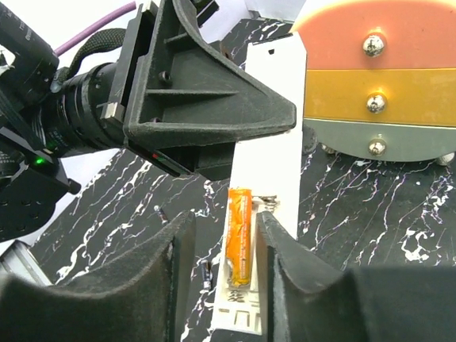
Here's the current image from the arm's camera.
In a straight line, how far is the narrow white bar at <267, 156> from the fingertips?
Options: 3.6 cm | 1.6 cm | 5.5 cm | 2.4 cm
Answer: 3.6 cm
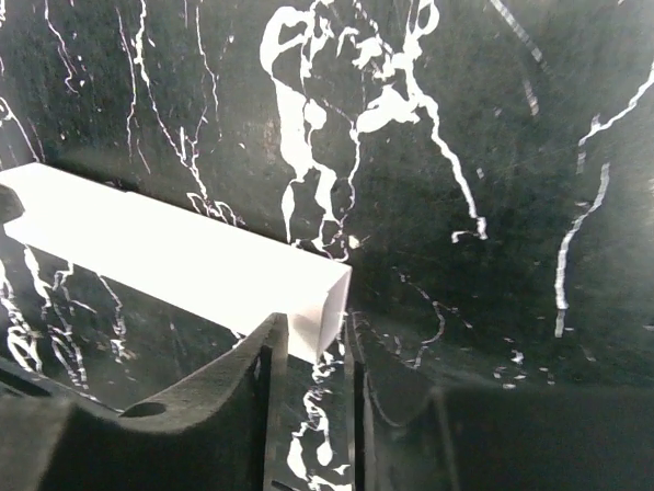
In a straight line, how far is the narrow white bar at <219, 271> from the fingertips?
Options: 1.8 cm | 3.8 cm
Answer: 3.8 cm
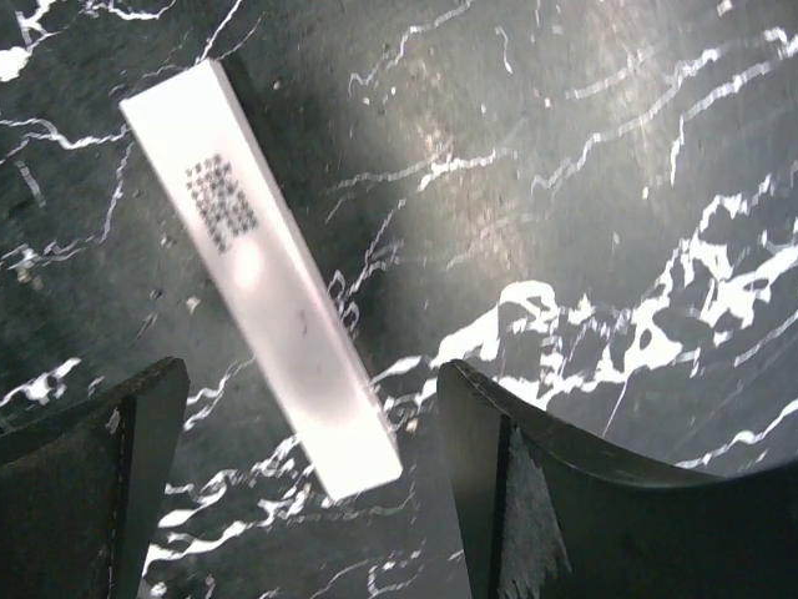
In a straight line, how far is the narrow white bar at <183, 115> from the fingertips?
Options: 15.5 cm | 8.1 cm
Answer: 8.1 cm
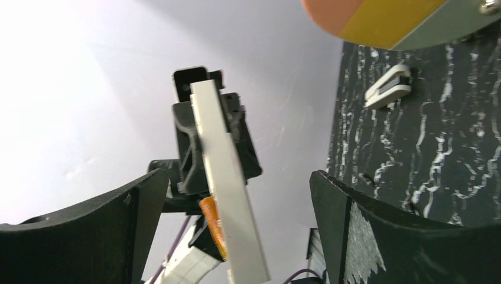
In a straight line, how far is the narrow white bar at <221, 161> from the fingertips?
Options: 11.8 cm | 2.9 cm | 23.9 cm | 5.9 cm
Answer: 2.9 cm
